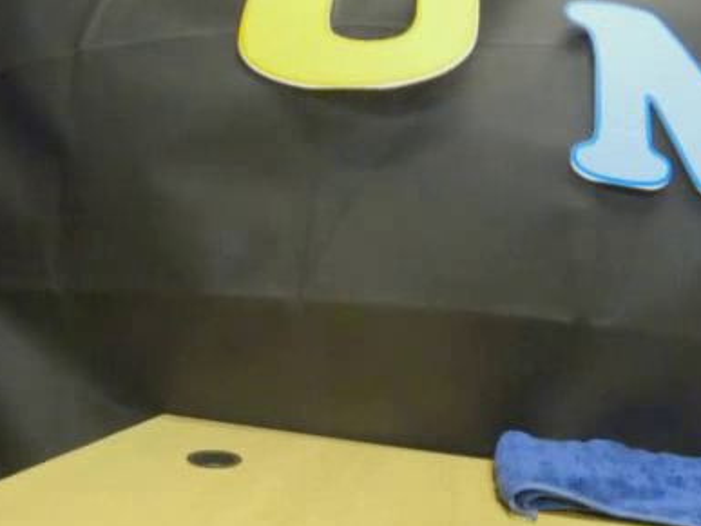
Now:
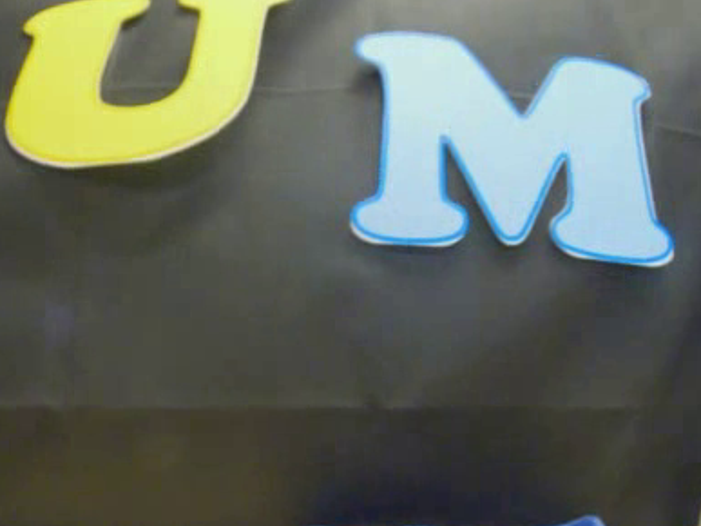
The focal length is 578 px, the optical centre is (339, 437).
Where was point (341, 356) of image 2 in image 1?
[557, 277]
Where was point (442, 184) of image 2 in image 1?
[649, 136]
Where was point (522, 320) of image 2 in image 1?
out of view
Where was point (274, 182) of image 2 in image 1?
[494, 119]
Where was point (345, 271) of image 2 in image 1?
[561, 202]
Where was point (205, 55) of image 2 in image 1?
[429, 2]
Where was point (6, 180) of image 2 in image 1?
[242, 94]
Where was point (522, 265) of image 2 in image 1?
out of view
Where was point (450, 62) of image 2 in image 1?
[648, 31]
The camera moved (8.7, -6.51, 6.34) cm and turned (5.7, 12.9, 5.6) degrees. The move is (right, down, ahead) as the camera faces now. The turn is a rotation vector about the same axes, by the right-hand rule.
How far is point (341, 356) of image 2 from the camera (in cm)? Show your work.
Match in image 1: (557, 277)
Lens distortion: too large to triangulate
Estimated depth ~ 61.7 cm
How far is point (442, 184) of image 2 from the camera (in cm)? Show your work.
Match in image 1: (649, 136)
Lens distortion: too large to triangulate
Estimated depth ~ 60.2 cm
